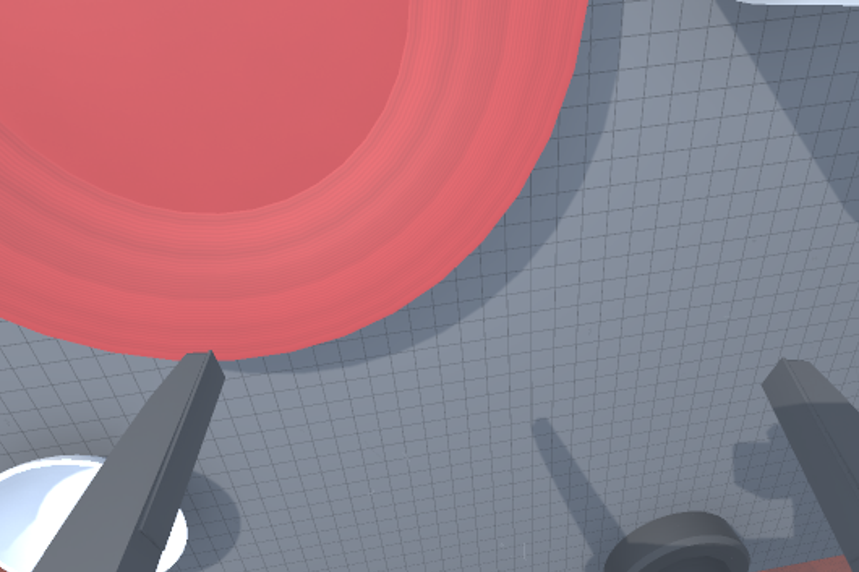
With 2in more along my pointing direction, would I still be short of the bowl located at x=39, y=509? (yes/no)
No.
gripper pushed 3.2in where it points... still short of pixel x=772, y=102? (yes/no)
Yes.
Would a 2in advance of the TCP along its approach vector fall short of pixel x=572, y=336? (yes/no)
Yes.
